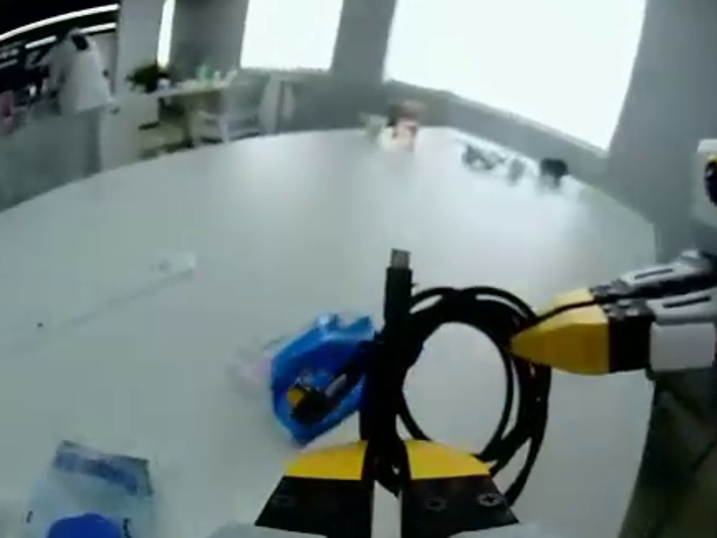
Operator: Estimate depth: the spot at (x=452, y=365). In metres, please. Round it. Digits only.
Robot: 0.4
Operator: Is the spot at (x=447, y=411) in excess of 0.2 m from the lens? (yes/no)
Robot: yes
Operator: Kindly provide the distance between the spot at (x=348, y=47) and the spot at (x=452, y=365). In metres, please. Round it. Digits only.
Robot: 3.0
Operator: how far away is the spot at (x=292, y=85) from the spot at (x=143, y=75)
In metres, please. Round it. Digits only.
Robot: 1.5
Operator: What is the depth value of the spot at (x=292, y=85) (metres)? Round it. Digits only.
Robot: 2.6
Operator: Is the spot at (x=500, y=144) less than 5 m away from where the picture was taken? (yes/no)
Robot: yes
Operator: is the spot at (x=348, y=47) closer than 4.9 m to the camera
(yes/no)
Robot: yes
